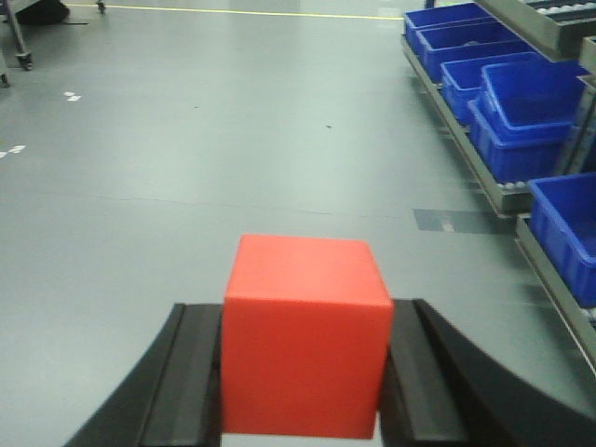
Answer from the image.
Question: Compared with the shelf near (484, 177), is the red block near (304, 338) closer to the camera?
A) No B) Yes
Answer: B)

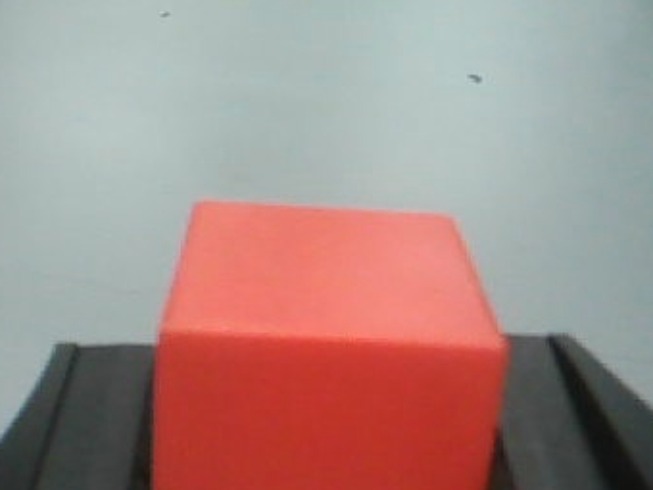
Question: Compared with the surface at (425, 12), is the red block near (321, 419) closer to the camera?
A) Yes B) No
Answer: A)

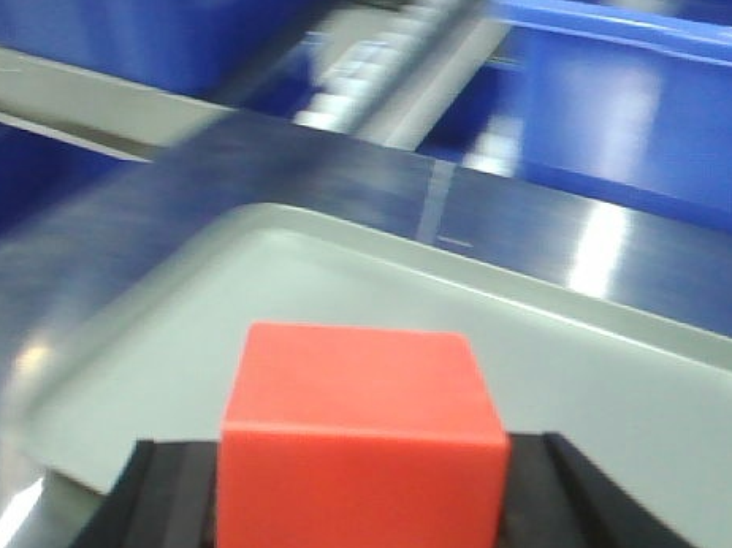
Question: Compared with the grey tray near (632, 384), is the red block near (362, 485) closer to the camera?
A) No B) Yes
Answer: B)

